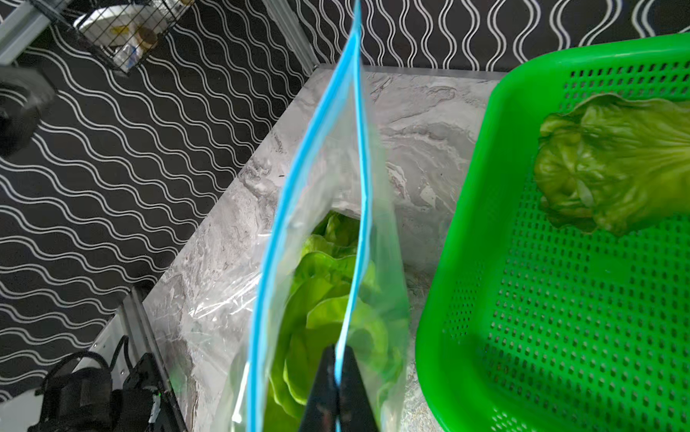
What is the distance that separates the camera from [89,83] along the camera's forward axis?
474 mm

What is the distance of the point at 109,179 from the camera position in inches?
21.06

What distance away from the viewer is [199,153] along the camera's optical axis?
645 mm

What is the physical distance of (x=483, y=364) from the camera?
0.902ft

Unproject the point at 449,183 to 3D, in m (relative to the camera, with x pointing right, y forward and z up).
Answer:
(0.155, 0.390, 0.045)

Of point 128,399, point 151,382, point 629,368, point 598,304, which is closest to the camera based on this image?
point 629,368

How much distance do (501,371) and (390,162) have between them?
1.027 ft

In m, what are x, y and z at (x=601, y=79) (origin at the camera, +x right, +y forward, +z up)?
(0.269, 0.277, 0.133)

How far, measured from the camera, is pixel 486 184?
0.277 meters

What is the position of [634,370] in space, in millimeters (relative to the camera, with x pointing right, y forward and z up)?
(248, 229, -124)

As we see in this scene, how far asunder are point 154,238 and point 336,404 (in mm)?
729

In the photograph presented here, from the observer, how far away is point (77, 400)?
0.331 metres

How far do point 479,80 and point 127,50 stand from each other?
57.1 centimetres

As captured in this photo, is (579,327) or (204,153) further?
(204,153)

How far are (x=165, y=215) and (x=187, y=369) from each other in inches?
13.82

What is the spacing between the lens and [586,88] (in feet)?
0.945

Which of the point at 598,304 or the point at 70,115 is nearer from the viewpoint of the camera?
the point at 598,304

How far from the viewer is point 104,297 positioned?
23.35 inches

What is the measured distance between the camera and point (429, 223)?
1.235 ft

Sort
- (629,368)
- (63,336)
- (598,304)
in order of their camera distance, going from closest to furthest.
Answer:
1. (629,368)
2. (598,304)
3. (63,336)

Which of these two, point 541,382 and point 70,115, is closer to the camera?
point 541,382

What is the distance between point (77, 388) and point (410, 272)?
0.469 meters

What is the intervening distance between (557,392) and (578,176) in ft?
0.610
